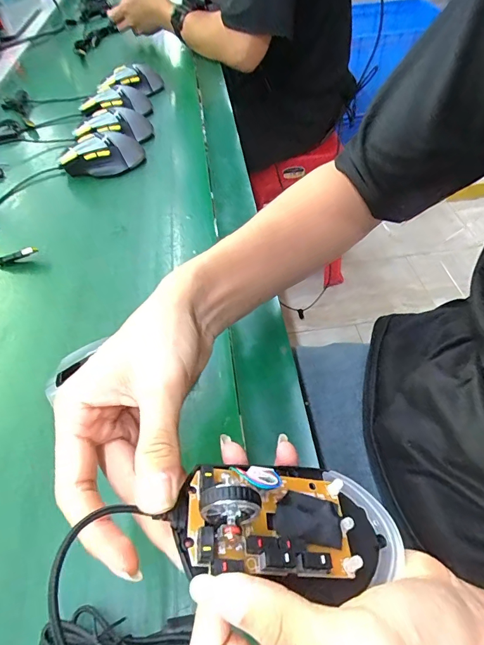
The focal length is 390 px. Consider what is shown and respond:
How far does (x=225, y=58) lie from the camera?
0.80 metres

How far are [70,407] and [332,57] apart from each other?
1.01 m

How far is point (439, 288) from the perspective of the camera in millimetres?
1305

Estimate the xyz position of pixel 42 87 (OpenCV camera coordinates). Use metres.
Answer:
(-0.456, -0.538, 0.884)

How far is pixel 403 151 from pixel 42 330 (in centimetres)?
35.4

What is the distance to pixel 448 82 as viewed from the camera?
9.60 inches

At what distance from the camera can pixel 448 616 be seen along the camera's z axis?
0.15m

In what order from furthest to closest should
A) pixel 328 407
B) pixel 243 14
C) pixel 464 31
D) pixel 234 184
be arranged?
1. pixel 243 14
2. pixel 234 184
3. pixel 328 407
4. pixel 464 31

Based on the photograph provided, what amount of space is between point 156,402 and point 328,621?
0.11 m

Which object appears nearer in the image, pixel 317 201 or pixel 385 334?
pixel 317 201

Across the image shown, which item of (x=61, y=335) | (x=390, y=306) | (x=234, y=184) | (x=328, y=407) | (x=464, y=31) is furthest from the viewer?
(x=390, y=306)

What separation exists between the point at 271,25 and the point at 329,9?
184mm

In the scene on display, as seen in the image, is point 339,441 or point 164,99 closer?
point 339,441

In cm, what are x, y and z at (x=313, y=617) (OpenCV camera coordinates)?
(2.6, 10.8, 14.1)

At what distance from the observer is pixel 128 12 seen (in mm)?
828

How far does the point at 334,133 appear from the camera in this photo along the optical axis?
1.01m

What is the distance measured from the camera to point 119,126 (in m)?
0.58

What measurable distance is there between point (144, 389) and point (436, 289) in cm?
132.7

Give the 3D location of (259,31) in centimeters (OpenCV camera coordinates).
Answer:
(3.3, -54.2, 72.1)

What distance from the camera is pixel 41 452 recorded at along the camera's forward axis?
295 millimetres

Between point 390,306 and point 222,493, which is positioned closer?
point 222,493

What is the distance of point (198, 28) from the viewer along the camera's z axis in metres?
0.76

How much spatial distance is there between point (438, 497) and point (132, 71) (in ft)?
2.55
